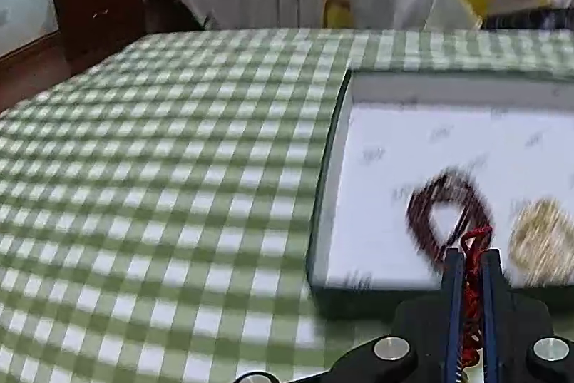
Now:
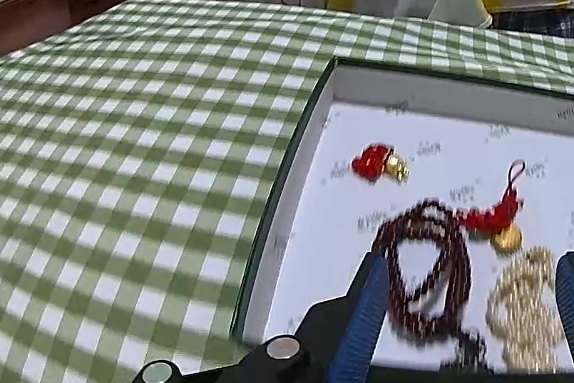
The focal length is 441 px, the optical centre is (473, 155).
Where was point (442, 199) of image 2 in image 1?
[459, 169]
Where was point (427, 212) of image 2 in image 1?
[449, 181]
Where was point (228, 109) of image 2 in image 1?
[262, 119]
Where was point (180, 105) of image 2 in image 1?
[218, 120]
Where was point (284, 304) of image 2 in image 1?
[339, 262]
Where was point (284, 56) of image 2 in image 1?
[303, 72]
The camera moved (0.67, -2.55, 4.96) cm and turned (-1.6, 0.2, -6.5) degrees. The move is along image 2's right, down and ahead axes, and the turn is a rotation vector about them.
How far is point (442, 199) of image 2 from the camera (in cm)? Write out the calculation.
Match in image 1: (459, 169)
Lens distortion: small
With the camera's turn undone = (459, 169) rotated by (1.6, -0.2, 6.5) degrees = (457, 155)
Shift in y = 155 - 199 = -44 px
Pixels from centre = 155 - 155 = 0 px
Depth = (focal length * move down - pixels from centre * move ahead) / shift = (441 * (-2.55) - 0 * 4.96) / (-44) = (-1124.55 - 0) / (-44) = -1124.55 / (-44) = 25.6 cm
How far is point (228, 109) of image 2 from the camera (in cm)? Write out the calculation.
Match in image 1: (262, 119)
Lens distortion: too large to triangulate
Estimated depth ~ 27.9 cm
